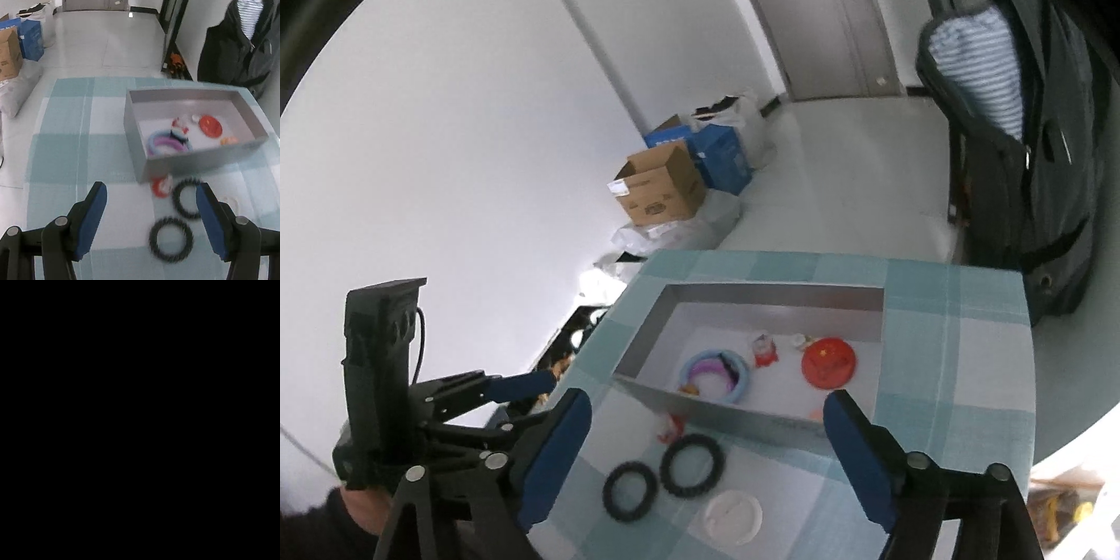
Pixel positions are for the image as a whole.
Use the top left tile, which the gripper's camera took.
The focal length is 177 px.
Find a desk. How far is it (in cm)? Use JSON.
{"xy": [59, 131], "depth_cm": 22.3}
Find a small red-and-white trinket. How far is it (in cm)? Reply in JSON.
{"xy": [181, 125], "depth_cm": 26.6}
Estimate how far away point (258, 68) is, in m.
0.38
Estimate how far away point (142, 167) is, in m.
0.17
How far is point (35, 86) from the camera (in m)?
0.82
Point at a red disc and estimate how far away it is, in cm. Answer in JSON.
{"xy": [210, 126], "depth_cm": 27.4}
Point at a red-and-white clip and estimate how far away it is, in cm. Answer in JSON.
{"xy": [161, 187], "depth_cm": 19.8}
